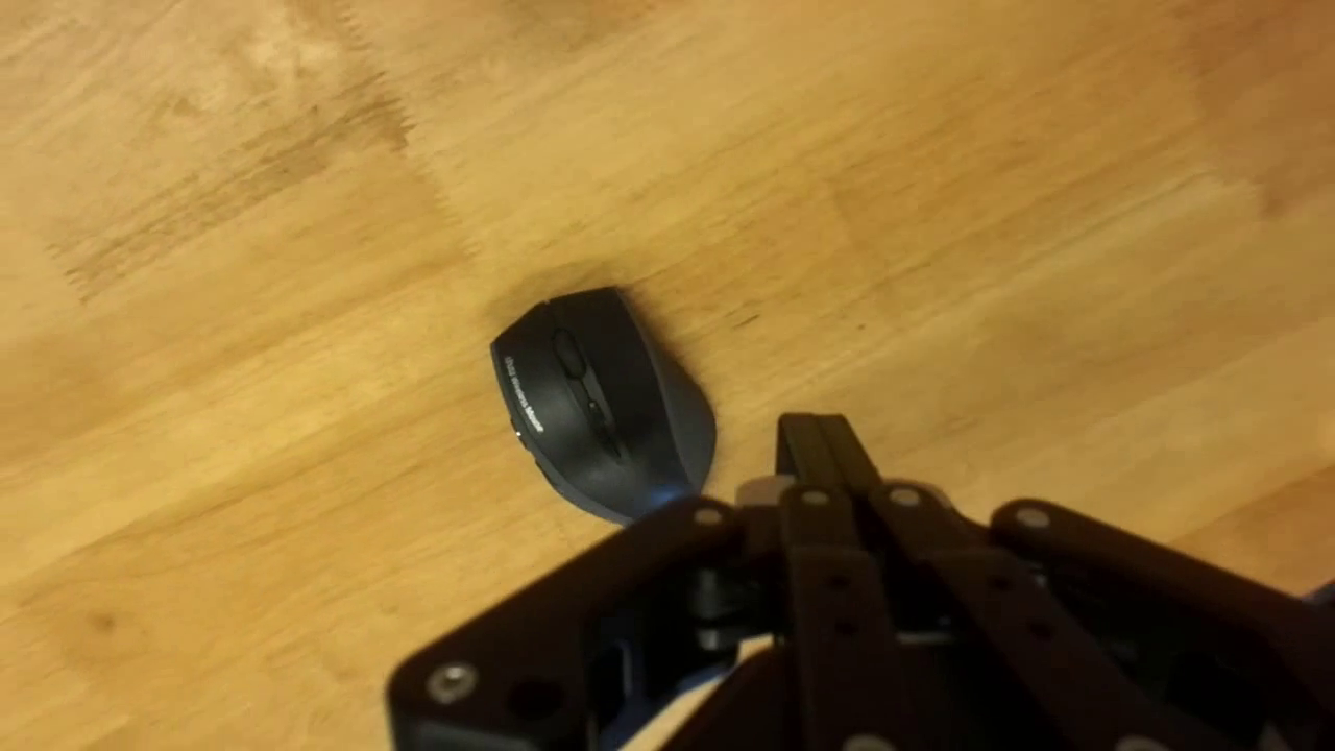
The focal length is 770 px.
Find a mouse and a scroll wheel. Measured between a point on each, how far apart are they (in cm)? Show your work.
Mouse: at (605, 400), depth ≈ 28.0 cm
Scroll wheel: at (563, 342), depth ≈ 27.7 cm
Gap in the image plane ≈ 2.6 cm
Depth gap = 28.0 − 27.7 = 0.3 cm
Straight-line distance = √(gap in the image plane² + depth gap²) = √(2.6² + 0.3²) = 2.6 cm
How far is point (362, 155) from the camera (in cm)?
27.1
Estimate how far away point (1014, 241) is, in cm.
31.1
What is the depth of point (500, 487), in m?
0.317
